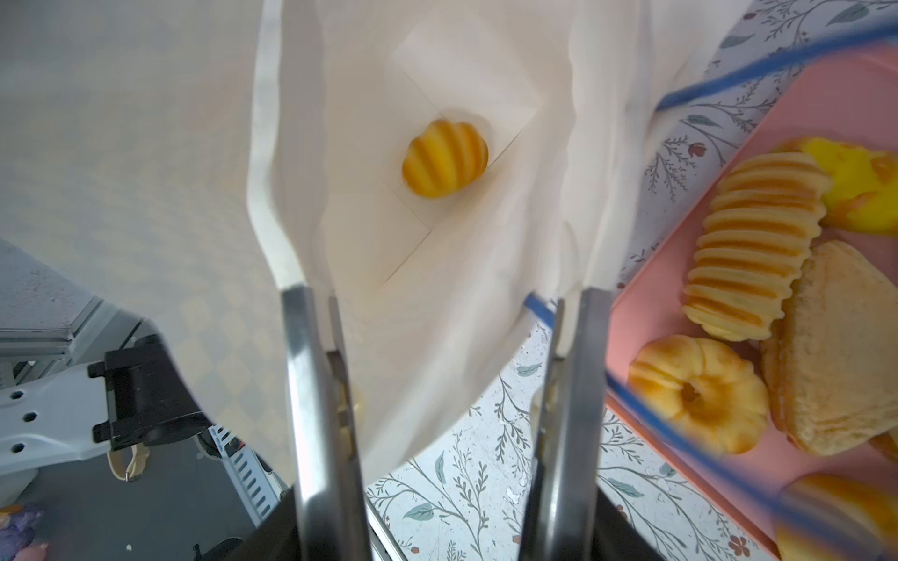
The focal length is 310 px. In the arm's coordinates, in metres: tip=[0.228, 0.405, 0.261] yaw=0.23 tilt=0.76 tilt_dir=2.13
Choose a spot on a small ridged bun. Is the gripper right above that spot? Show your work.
Small ridged bun: at (445, 158)
Spot straight below the gripper: (513, 382)
Error right in the picture ≈ -0.032 m
Error up in the picture ≈ 0.168 m
Picture right, in the arm's axes = (cos(yaw), sin(yaw)) = (cos(0.23), sin(0.23)) = (0.974, 0.228)
Picture up, in the arm's axes = (-sin(yaw), cos(yaw)) = (-0.228, 0.974)
Move = error right × picture right + error up × picture up = -0.032 × (0.974, 0.228) + 0.168 × (-0.228, 0.974) = (-0.069, 0.156) m
New position = tip + move = (0.228, 0.405) + (-0.069, 0.156) = (0.159, 0.561) m
Length of the move = √((-0.069)² + 0.156²) = 0.171 m
Lined up (within 0.02 m)? 0.171 ≥ 0.02, so no
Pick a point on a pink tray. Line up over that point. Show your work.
Pink tray: at (656, 300)
Spot straight below the gripper: (513, 382)
Error right in the picture ≈ 0.137 m
Error up in the picture ≈ 0.071 m
Picture right, in the arm's axes = (cos(yaw), sin(yaw)) = (cos(0.23), sin(0.23)) = (0.974, 0.228)
Picture up, in the arm's axes = (-sin(yaw), cos(yaw)) = (-0.228, 0.974)
Move = error right × picture right + error up × picture up = 0.137 × (0.974, 0.228) + 0.071 × (-0.228, 0.974) = (0.117, 0.100) m
New position = tip + move = (0.228, 0.405) + (0.117, 0.100) = (0.345, 0.505) m
Length of the move = √(0.117² + 0.100²) = 0.154 m
Lined up to begin with (within 0.02 m)? 0.154 ≥ 0.02, so no
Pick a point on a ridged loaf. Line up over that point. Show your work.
Ridged loaf: at (758, 243)
Spot straight below the gripper: (513, 382)
Error right in the picture ≈ 0.193 m
Error up in the picture ≈ 0.101 m
Picture right, in the arm's axes = (cos(yaw), sin(yaw)) = (cos(0.23), sin(0.23)) = (0.974, 0.228)
Picture up, in the arm's axes = (-sin(yaw), cos(yaw)) = (-0.228, 0.974)
Move = error right × picture right + error up × picture up = 0.193 × (0.974, 0.228) + 0.101 × (-0.228, 0.974) = (0.165, 0.142) m
New position = tip + move = (0.228, 0.405) + (0.165, 0.142) = (0.393, 0.547) m
Length of the move = √(0.165² + 0.142²) = 0.218 m
Lined up to begin with (within 0.02 m)? 0.218 ≥ 0.02, so no
